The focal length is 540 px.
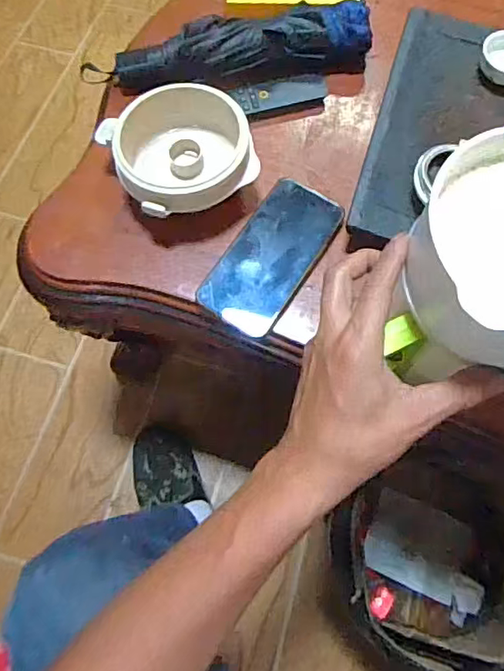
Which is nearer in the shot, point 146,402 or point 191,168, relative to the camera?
point 191,168

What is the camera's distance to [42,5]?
117.0 centimetres

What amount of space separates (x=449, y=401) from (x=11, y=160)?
1.058 metres

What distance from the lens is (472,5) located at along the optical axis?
62.5 cm

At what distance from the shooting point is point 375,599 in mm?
753

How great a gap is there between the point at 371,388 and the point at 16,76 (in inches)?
46.61

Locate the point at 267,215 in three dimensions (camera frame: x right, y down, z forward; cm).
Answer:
(1.5, -11.6, 50.9)

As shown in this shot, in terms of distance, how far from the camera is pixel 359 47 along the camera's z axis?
546 millimetres

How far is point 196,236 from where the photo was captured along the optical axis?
1.706 ft

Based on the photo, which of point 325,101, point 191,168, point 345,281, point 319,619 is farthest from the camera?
point 319,619

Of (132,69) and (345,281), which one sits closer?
(345,281)

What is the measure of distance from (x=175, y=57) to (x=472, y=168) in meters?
0.350

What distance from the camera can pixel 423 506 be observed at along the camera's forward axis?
0.784m

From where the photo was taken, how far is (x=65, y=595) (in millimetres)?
391

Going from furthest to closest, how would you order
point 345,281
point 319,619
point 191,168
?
point 319,619 > point 191,168 > point 345,281

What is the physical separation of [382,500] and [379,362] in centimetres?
53.5

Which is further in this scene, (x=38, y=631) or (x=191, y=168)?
(x=191, y=168)

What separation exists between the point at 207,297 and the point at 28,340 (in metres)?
0.606

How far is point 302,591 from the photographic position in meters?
0.862

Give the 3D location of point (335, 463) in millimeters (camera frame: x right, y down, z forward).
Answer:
(49, 73, 328)

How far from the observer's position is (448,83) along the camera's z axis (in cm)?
52.4

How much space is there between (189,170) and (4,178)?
743 millimetres

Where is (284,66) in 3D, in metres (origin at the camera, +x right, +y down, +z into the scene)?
(0.035, -0.287, 0.541)
